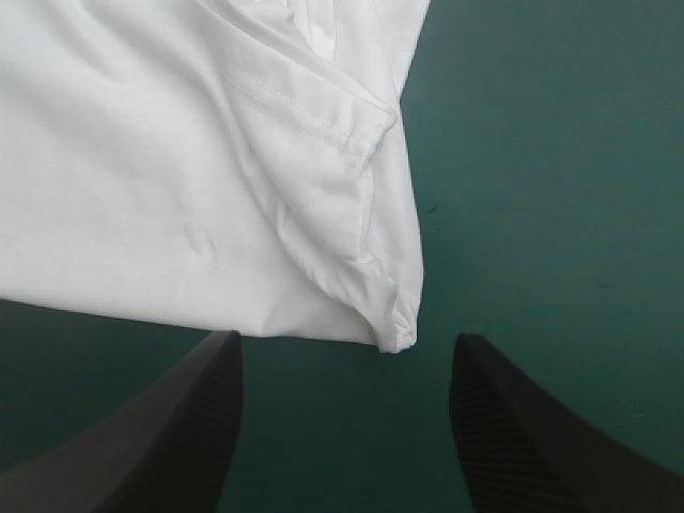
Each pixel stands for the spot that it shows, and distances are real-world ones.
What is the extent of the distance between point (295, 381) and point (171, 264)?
0.277ft

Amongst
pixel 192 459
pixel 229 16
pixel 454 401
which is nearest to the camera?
pixel 192 459

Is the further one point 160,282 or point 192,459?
point 160,282

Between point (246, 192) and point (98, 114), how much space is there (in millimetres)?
81

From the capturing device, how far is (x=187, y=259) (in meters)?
0.262

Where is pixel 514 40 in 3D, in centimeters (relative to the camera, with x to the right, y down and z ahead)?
(8.0, -8.8, 24.3)

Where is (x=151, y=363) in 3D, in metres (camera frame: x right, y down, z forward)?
(-0.095, 0.067, 0.267)

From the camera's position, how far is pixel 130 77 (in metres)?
0.256

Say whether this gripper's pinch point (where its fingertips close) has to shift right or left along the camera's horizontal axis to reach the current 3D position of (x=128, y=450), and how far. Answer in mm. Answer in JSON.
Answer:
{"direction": "left", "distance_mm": 30}

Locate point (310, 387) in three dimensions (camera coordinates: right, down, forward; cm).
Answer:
(-1.5, 7.7, 26.2)

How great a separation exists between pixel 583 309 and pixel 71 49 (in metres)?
0.274

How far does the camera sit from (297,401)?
0.263m

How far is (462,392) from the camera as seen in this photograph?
111 millimetres

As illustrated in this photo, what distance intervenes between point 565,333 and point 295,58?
17.7 centimetres

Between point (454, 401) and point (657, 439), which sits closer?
point (454, 401)

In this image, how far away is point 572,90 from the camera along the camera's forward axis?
0.798 ft

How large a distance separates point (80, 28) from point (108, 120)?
4.5 cm

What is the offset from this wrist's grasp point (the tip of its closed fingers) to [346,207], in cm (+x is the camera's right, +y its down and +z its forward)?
(0.1, -4.2, 10.5)

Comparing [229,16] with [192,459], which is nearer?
[192,459]

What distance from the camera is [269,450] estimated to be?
26.6 cm

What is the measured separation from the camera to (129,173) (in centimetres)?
26.0

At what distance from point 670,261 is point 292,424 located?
0.195m

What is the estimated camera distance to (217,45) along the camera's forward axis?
0.756 feet

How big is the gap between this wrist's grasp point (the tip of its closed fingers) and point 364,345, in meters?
0.139

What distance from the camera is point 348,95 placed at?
0.226 metres

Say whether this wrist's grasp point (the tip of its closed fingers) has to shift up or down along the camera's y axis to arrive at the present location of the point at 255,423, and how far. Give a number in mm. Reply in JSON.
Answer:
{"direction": "down", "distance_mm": 64}

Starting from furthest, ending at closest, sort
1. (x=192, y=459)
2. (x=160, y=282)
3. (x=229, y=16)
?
(x=160, y=282)
(x=229, y=16)
(x=192, y=459)
